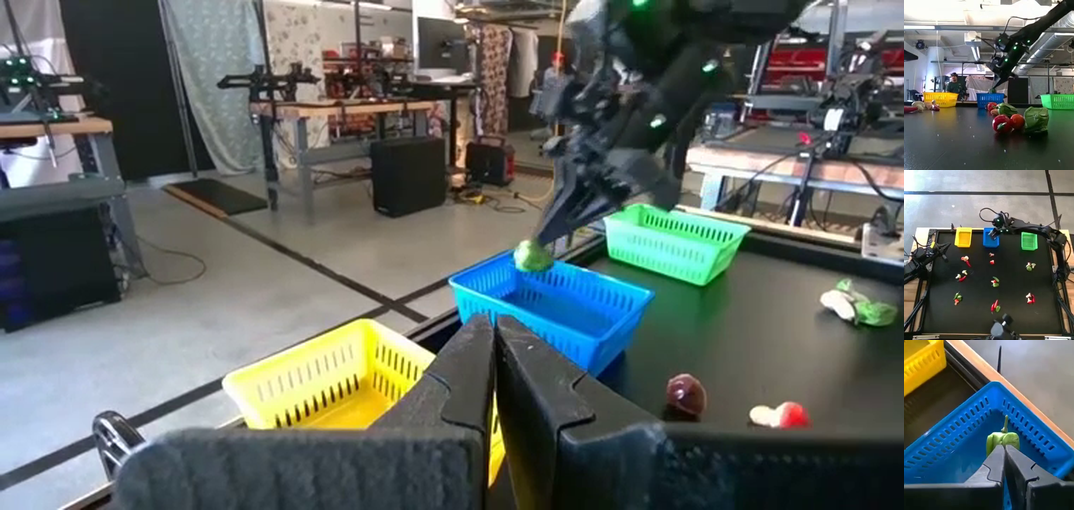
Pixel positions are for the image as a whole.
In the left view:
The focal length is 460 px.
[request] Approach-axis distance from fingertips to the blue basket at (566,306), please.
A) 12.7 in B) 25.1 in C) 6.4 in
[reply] A)
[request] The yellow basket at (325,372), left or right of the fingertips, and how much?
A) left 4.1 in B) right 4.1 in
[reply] A)
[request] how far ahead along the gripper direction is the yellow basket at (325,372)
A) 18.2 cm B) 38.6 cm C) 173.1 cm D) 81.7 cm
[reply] A)
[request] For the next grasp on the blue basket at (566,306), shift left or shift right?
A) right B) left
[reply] A)
